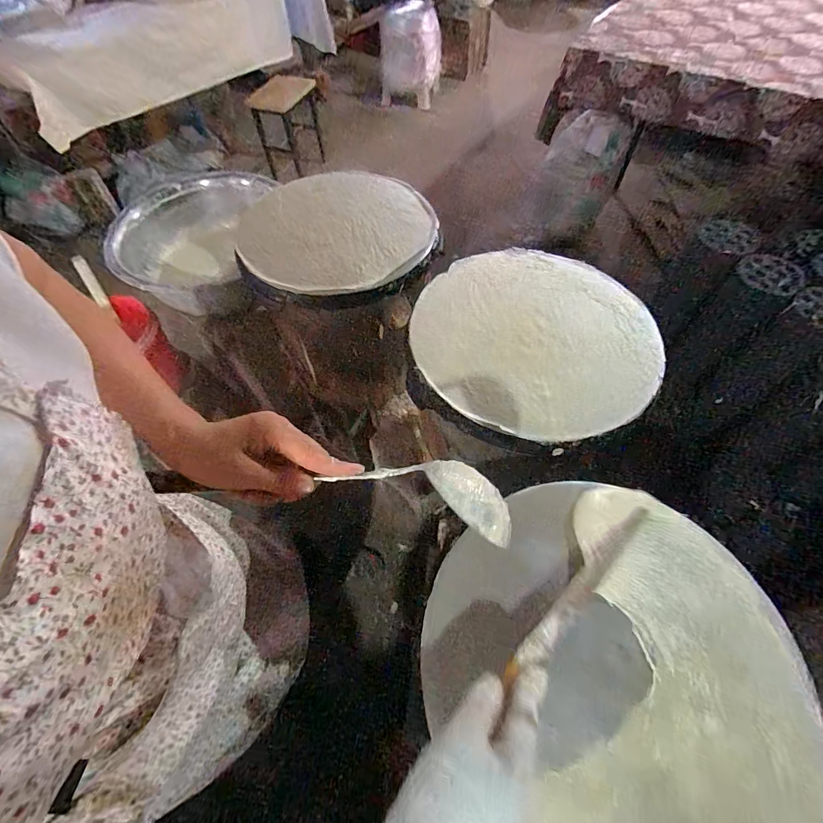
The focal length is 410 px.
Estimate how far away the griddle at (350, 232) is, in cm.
81.3
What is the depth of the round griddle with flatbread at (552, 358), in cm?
63.5
